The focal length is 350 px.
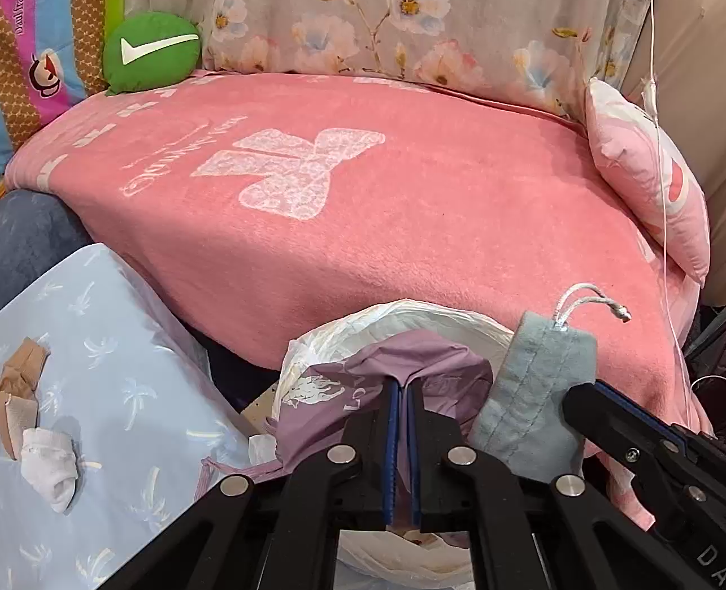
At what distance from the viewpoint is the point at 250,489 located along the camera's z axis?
0.067m

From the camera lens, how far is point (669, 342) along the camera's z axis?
0.963 feet

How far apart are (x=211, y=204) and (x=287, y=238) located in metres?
0.118

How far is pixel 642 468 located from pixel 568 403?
44mm

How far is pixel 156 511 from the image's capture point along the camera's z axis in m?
0.194

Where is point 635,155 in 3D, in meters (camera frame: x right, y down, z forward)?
(0.419, -0.225, 0.387)

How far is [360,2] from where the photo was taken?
64.2cm

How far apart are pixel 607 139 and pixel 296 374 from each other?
0.552m

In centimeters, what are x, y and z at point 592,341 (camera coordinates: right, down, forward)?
(9.1, 1.9, 11.6)

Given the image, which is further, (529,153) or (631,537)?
(529,153)

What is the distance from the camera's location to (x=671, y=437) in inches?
3.17

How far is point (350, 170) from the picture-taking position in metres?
0.449

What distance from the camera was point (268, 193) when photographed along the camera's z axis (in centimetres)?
39.5

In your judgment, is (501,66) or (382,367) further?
(501,66)

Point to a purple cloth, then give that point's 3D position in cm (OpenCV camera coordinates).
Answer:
[352,381], at (-0.4, 3.3, 13.1)

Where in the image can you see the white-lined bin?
(398, 325)

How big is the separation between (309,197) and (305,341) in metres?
0.186

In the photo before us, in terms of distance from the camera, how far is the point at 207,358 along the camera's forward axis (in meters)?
0.530

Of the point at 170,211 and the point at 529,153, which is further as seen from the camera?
the point at 529,153

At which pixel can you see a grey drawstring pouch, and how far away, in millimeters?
[539, 381], 121 millimeters
